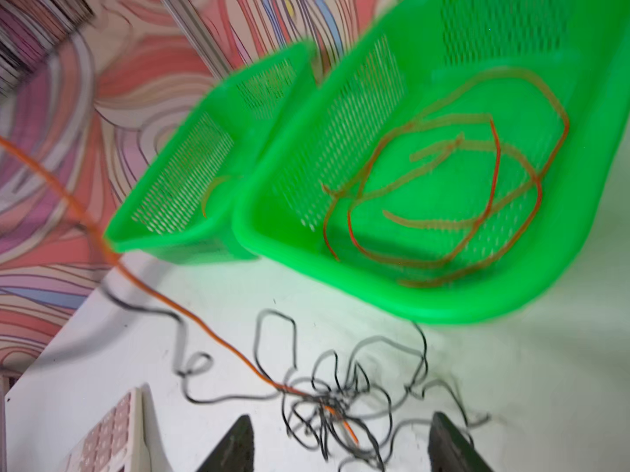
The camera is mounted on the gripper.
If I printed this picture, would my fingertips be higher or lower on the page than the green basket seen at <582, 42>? Lower.
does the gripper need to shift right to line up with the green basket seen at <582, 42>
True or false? True.
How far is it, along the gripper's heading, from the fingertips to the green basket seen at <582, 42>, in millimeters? 300 millimeters.
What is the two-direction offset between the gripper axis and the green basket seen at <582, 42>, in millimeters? Right by 245 millimeters / up by 141 millimeters.
